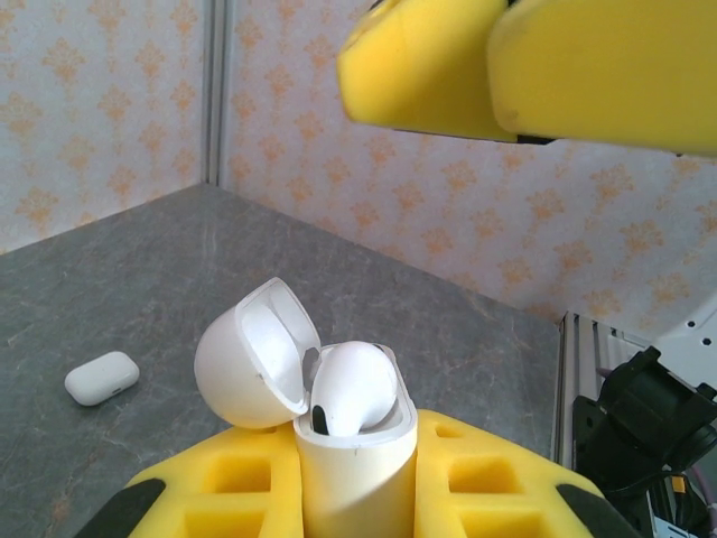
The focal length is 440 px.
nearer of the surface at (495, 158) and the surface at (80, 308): the surface at (80, 308)
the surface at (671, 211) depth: 0.614 m
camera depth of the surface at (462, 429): 0.079 m
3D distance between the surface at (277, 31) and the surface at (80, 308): 0.541 m
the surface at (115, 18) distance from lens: 0.619 m
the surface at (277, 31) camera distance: 0.745 m
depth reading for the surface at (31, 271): 0.549 m
